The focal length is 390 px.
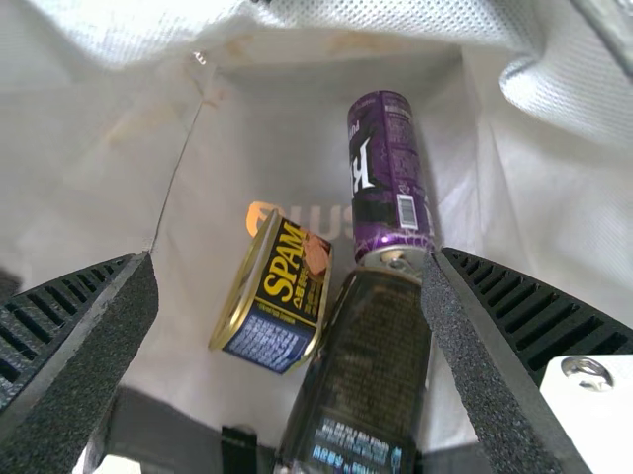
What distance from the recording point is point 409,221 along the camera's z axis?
0.251 meters

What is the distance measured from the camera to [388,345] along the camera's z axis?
0.676 ft

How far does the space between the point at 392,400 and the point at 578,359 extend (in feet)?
0.467

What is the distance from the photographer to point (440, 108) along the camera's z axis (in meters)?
0.376

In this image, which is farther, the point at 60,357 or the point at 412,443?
the point at 412,443

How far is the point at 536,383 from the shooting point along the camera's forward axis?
64 millimetres

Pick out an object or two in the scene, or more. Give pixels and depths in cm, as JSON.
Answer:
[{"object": "can", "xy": [391, 167], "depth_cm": 27.9}]

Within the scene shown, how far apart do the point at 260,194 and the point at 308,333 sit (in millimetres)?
156

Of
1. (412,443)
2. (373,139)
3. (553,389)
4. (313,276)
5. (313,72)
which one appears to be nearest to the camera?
(553,389)

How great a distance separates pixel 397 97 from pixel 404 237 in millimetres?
141

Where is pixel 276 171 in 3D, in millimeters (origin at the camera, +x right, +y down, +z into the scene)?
(-37, -59, 351)

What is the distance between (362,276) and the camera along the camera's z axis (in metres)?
0.234

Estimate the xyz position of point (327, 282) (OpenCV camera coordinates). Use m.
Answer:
(0.007, 0.030, 0.248)

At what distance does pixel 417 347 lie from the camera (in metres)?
0.210

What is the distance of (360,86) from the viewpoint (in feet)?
1.320

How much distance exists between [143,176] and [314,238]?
0.568 ft

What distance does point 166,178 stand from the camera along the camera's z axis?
33.6cm
